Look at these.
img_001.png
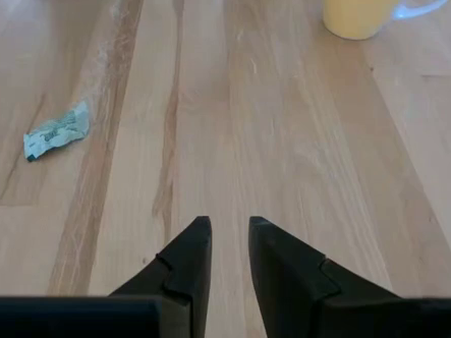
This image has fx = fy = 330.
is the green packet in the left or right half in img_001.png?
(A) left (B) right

A

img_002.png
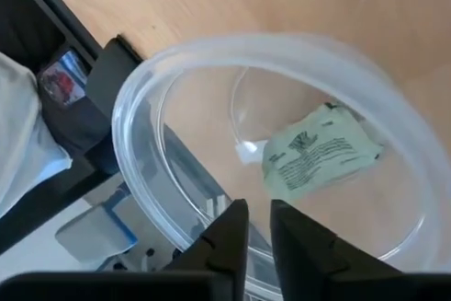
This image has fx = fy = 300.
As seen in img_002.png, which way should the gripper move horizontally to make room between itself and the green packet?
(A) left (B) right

A

